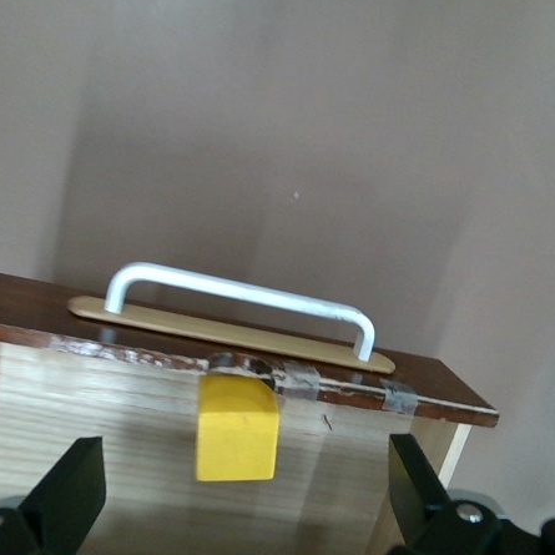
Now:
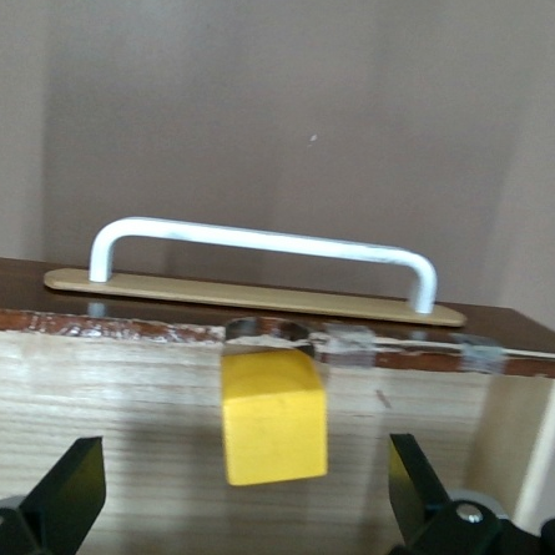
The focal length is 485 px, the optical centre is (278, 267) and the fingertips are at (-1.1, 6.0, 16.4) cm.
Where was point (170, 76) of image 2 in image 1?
[181, 131]
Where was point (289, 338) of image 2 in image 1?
[256, 371]
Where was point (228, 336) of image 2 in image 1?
[210, 367]
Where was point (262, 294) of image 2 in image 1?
[239, 333]
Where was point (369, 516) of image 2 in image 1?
[306, 517]
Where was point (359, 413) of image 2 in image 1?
[307, 432]
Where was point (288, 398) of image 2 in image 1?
[250, 417]
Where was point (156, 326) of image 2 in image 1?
[156, 355]
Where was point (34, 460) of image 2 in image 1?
[36, 445]
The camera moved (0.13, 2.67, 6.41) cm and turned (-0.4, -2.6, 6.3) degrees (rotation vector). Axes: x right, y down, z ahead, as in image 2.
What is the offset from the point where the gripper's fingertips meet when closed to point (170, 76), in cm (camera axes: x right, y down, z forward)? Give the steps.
In image 1: (181, 131)
Lens distortion: small
Corrected for the turn = (181, 131) rotated by (0.4, 2.6, -6.3) degrees = (189, 139)
Parallax in y = 139 − 76 = 63 px
Pixels from centre = 139 − 267 = -128 px
Depth = (focal length × move down − pixels from centre × move ahead) / parallax = (485 × 2.67 − (-128) × 6.41) / 63 = (1294.95 − (-820.48)) / 63 = 2115.43 / 63 = 33.6 cm
Right of the camera ≈ -7.6 cm
Down from the camera ≈ -13.3 cm
Offset = (right, down, depth) − fingertips = (-7.6, -13.3, 33.6) − (-1.1, 6.0, 16.4) = (-6.5, -19.3, 17.2) cm
Between the fingers? no
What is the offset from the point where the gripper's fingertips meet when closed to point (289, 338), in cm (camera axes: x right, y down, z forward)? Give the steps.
In image 1: (256, 371)
Lens distortion: small
Corrected for the turn = (256, 371) rotated by (0.4, 2.6, -6.3) degrees = (289, 368)
Parallax in y = 368 − 338 = 30 px
Pixels from centre = 368 − 267 = 101 px
Depth = (focal length × move down − pixels from centre × move ahead) / parallax = (485 × 2.67 − 101 × 6.41) / 30 = (1294.95 − 647.41) / 30 = 647.54 / 30 = 21.6 cm
Right of the camera = (x − centre x) × depth / focal length = (289 − 278) × 21.6 / 485 = 0.5 cm
Down from the camera = (y − centre y) × depth / focal length = (338 − 267) × 21.6 / 485 = 3.2 cm
Offset = (right, down, depth) − fingertips = (0.5, 3.2, 21.6) − (-1.1, 6.0, 16.4) = (1.6, -2.8, 5.2) cm
Between the fingers? no
